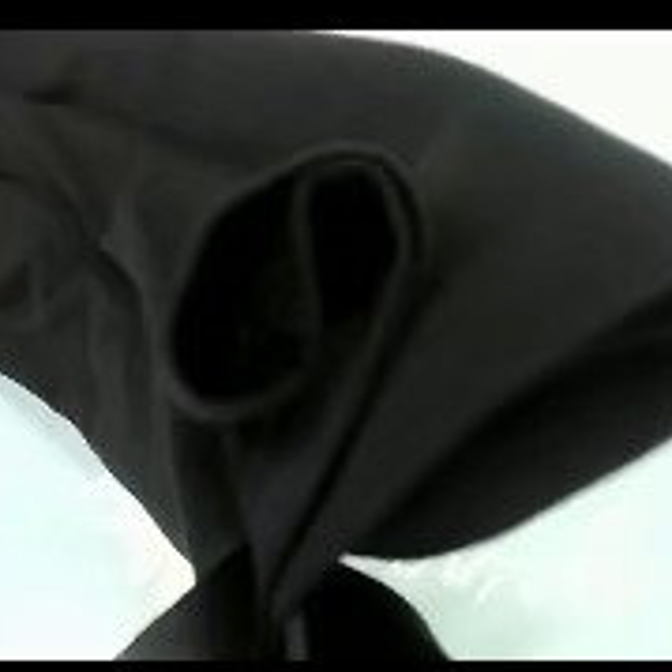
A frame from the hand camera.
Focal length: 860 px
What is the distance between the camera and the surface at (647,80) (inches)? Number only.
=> 12.2
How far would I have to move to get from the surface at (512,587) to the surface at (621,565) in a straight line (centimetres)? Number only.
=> 4.3
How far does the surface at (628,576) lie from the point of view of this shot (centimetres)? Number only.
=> 33.5
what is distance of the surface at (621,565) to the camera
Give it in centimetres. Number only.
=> 33.5
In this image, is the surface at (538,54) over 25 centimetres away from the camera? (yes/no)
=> Yes.
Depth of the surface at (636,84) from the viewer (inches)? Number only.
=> 12.2
